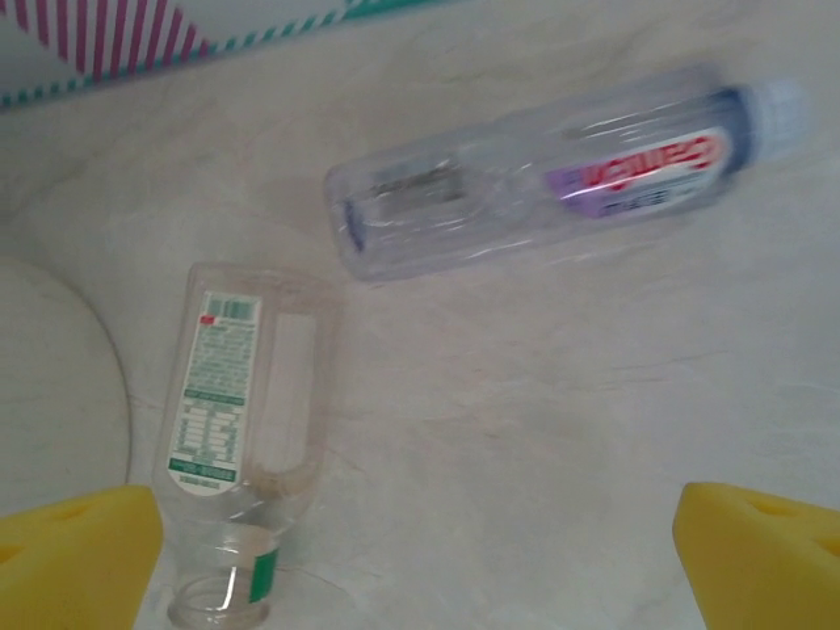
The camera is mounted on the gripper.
[INFO] Image-frame vertical shift to point the gripper at the bottle near (654, 145): Up
[INFO] hand lateral shift for the bottle near (654, 145): Right 8.5 centimeters
[INFO] the white cap sideways correction: Right 13.2 centimeters
[INFO] wrist frame vert delta from the tool axis to the white cap: Up 6.0 centimeters
[INFO] forward gap from fingertips along the gripper's pointing direction to the white cap: 13.2 centimeters
[INFO] TCP to the bottle near (654, 145) along tool axis: 12.1 centimeters
